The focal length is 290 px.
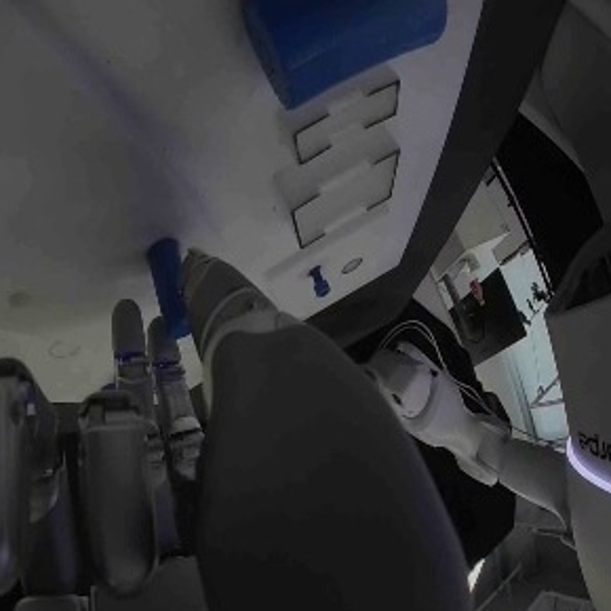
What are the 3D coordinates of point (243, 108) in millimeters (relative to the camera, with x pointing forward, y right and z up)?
(104, -21, 63)

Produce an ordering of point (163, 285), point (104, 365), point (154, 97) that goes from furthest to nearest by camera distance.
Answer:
point (104, 365)
point (163, 285)
point (154, 97)

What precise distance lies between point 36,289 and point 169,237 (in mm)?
69

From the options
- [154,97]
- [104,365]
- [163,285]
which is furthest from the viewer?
[104,365]

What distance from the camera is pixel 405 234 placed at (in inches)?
11.35

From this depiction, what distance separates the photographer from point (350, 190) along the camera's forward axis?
0.162 metres

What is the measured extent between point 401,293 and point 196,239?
449 mm

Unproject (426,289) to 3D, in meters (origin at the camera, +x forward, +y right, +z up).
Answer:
(1.575, 0.680, 0.090)

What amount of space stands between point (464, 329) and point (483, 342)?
0.148m

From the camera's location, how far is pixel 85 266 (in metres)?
0.107

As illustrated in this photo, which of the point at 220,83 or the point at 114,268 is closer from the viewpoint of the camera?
the point at 220,83

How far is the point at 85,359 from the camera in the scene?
0.173 metres

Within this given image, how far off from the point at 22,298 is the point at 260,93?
0.129 meters

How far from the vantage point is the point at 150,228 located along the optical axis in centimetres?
11.7

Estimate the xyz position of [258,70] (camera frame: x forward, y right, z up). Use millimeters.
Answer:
(95, -13, 70)

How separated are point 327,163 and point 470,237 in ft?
5.480

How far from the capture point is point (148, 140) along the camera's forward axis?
8.9 centimetres

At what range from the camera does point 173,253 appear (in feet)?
0.410

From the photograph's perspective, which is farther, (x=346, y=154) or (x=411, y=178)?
(x=411, y=178)

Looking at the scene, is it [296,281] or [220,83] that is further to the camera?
[296,281]

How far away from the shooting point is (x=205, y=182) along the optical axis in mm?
121

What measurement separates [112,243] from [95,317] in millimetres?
54

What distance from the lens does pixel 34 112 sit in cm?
5.4
